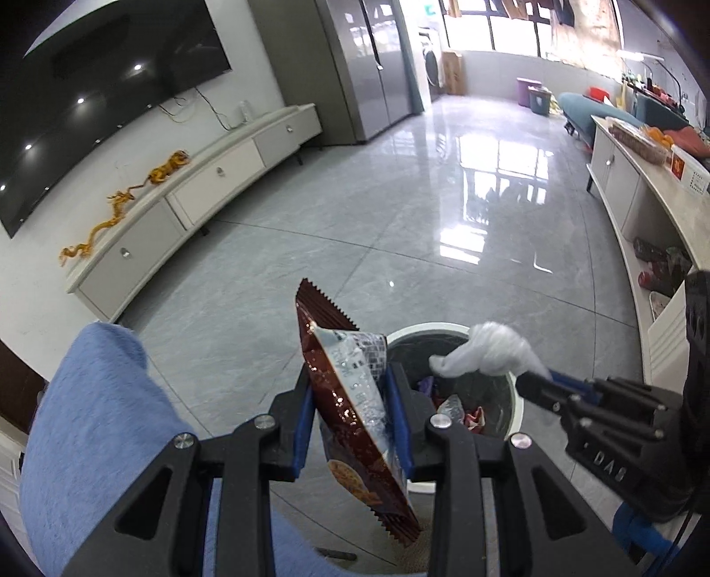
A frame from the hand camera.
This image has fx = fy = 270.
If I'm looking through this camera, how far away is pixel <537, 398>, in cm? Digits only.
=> 13.3
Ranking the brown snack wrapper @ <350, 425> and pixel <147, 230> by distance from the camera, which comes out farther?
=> pixel <147, 230>
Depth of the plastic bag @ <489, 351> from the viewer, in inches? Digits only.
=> 6.1
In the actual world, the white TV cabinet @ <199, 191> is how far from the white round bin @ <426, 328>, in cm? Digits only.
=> 129.9
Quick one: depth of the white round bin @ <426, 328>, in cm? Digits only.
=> 41.1
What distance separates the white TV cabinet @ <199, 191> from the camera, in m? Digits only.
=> 1.154
